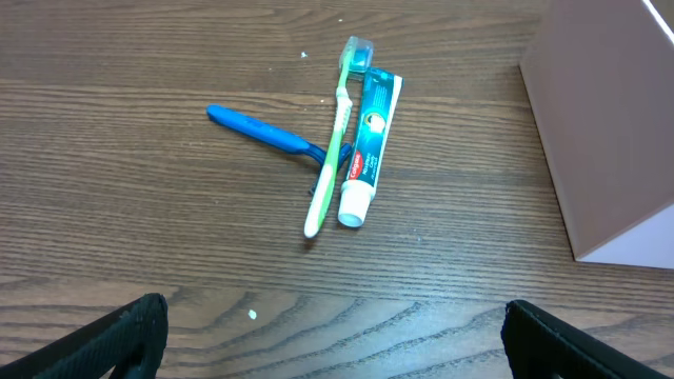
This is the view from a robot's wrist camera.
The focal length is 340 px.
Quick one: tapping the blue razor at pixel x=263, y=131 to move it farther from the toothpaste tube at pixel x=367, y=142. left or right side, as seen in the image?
right

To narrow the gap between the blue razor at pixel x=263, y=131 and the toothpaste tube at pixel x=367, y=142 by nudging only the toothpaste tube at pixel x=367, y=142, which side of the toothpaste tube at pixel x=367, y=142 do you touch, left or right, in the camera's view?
right

